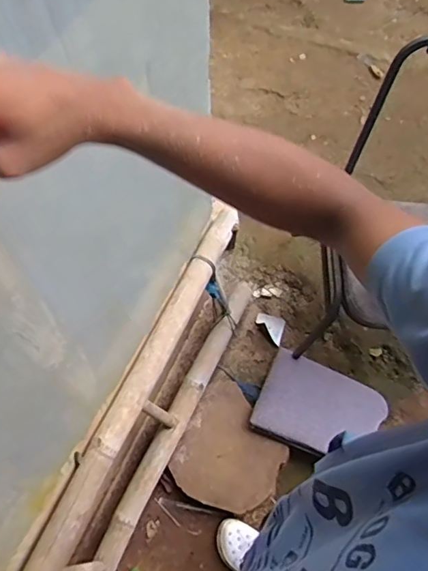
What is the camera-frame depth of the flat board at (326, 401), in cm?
153.5
